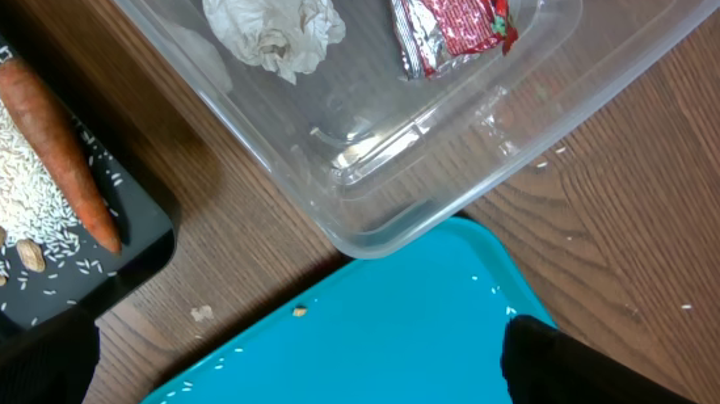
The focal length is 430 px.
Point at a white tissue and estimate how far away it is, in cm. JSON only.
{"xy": [276, 21], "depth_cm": 21.0}
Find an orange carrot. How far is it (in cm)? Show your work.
Location: (40, 116)
Endpoints: (3, 63), (119, 236)
Size in pixels = √((119 − 3)² + (236 − 63)²) = 208 px
Physical size ≈ 11.7 cm
Distance = focal length × physical size / size in pixels = 430 × 11.7 / 208 = 24.2 cm
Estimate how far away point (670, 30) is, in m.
0.16
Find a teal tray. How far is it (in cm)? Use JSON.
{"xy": [388, 350], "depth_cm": 31.0}
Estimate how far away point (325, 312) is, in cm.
30.0
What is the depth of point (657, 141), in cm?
27.7
